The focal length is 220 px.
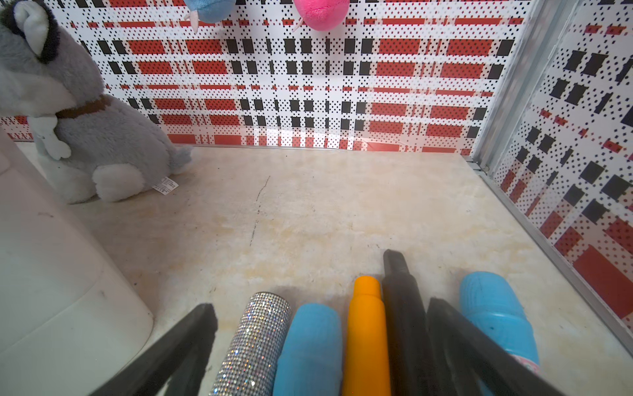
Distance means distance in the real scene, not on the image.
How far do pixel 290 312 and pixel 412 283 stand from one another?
111 millimetres

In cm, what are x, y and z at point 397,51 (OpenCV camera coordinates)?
(14.0, -23.5, 39.0)

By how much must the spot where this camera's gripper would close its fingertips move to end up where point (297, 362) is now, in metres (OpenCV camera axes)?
(-0.014, 0.051, 0.049)

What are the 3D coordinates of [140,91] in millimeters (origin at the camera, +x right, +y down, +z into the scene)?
(-383, -208, 477)

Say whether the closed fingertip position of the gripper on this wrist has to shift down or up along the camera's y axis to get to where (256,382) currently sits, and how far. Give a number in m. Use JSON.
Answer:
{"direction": "down", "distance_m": 0.063}

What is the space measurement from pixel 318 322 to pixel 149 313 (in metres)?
0.163

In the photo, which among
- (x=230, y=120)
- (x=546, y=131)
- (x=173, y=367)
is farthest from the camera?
(x=230, y=120)

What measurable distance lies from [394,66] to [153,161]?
433 millimetres

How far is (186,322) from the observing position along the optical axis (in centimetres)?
7.9

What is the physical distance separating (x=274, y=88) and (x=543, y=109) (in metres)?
0.457

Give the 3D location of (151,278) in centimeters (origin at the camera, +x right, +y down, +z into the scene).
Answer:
(-18.0, 8.4, 23.9)

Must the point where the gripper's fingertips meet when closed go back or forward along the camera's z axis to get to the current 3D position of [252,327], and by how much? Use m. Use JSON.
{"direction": "forward", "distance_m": 0.073}

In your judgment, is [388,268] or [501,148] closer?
[388,268]

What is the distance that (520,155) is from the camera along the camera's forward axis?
383 millimetres

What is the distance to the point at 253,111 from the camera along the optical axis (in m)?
0.482

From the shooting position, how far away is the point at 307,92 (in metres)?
0.448

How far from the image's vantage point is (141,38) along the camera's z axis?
16.32 inches

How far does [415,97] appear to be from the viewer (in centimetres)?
42.9

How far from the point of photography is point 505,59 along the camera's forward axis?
1.222 ft

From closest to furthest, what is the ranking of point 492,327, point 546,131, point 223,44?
point 492,327
point 546,131
point 223,44

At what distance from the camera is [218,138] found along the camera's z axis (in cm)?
52.5

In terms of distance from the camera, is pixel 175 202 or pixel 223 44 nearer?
pixel 175 202

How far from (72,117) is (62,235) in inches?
9.65

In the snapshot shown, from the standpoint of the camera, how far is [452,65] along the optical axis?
390 millimetres

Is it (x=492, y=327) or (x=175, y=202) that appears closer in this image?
(x=492, y=327)

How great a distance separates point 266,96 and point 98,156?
0.946 feet

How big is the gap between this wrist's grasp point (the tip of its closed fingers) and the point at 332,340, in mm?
78
